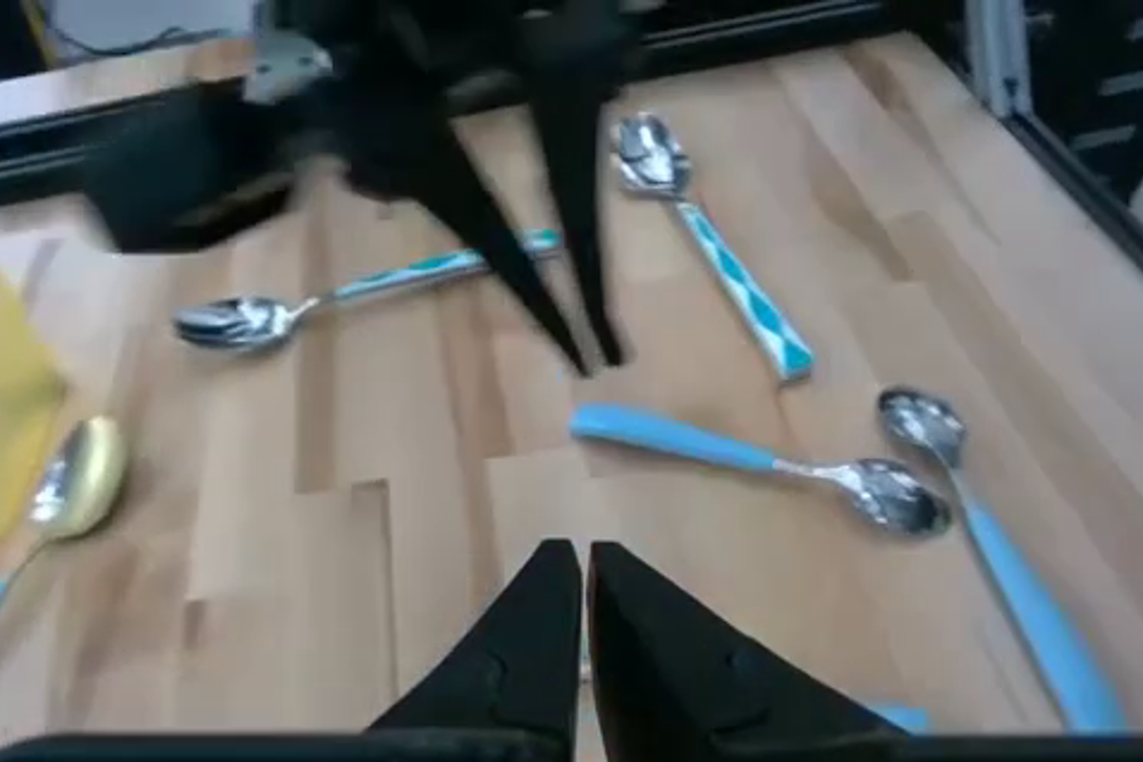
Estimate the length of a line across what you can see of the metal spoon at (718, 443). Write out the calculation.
Real size ≈ 15.2 cm
Opposite edges: (586, 404), (948, 513)
Size in the image = √((948 - 586)² + (513 - 404)²) = 378 px
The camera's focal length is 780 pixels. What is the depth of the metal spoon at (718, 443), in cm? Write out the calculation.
Distance = focal length · real size / size in the image = 780 · 15.2 / 378 = 31.4 cm
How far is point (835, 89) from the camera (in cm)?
47.6
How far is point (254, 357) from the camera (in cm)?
39.9
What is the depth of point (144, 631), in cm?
31.4
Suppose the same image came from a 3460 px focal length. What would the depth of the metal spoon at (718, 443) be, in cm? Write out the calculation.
Distance = focal length · real size / size in the image = 3460 · 15.2 / 378 = 139.1 cm
